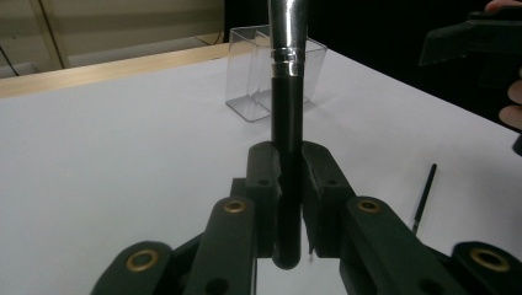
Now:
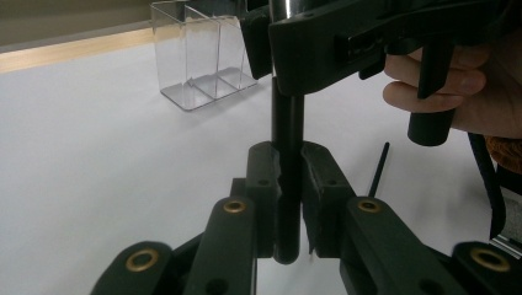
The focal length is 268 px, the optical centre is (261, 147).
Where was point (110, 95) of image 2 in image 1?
[183, 103]
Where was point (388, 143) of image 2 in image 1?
[435, 164]
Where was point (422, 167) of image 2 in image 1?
[473, 190]
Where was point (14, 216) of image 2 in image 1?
[118, 198]
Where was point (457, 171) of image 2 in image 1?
[510, 197]
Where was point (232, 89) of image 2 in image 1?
hidden
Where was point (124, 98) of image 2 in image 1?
[195, 107]
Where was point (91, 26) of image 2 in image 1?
[146, 40]
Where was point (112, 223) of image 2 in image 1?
[193, 211]
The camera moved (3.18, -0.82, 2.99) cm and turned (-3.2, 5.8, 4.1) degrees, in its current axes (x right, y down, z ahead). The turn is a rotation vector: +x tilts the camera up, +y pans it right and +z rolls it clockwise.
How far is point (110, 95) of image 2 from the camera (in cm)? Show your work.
Match in image 1: (183, 103)
Lens distortion: small
Corrected for the turn = (183, 103) rotated by (3.2, -5.8, -4.1) degrees = (148, 93)
Parallax in x = 148 − 110 = 38 px
Pixels from centre = 148 − 261 = -113 px
Depth = (focal length × move right − pixels from centre × move ahead) ÷ parallax = (268 × 3.18 − (-113) × 2.99) ÷ 38 = (852.24 − (-337.87)) ÷ 38 = 1190.11 ÷ 38 = 31.3 cm
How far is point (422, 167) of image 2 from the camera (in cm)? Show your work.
Match in image 1: (473, 190)
Lens distortion: small
Corrected for the turn = (473, 190) rotated by (3.2, -5.8, -4.1) degrees = (433, 159)
Parallax in x = 433 − 422 = 11 px
Pixels from centre = 433 − 261 = 172 px
Depth = (focal length × move right − pixels from centre × move ahead) ÷ parallax = (268 × 3.18 − 172 × 2.99) ÷ 11 = (852.24 − 514.28) ÷ 11 = 337.96 ÷ 11 = 30.7 cm
